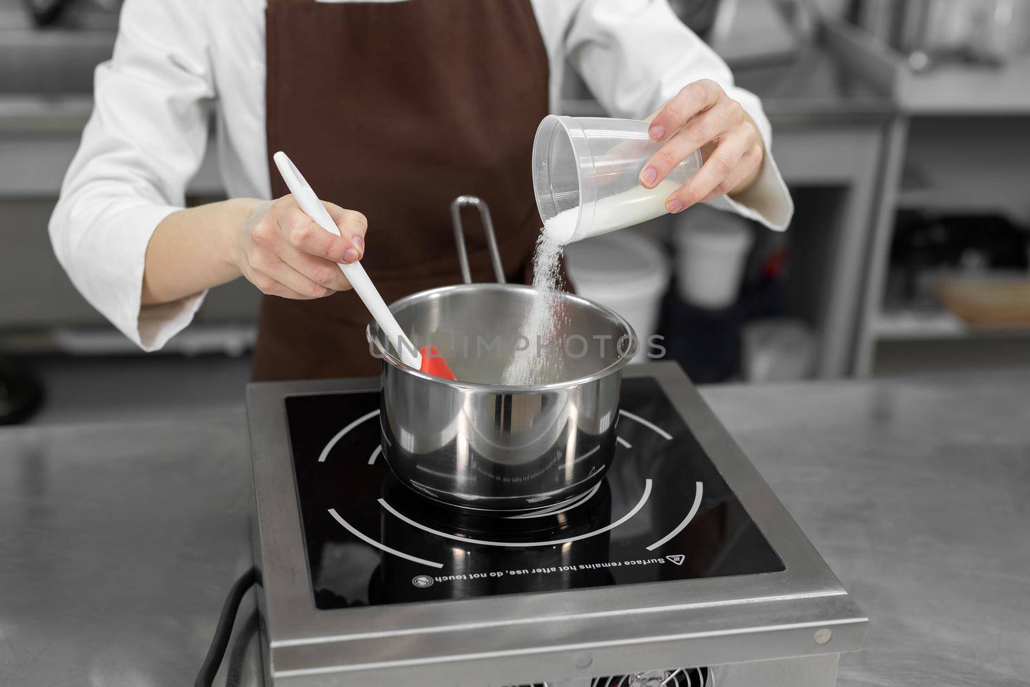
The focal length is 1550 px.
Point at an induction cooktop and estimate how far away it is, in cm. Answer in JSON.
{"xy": [512, 551], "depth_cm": 100.6}
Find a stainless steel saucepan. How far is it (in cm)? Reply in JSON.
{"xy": [488, 412], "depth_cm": 98.2}
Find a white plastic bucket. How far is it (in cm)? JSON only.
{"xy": [622, 278], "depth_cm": 237.8}
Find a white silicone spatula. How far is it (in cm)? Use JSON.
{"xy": [360, 276], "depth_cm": 104.2}
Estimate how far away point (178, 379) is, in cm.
265.6
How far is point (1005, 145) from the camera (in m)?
2.839
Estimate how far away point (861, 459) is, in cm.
132.7
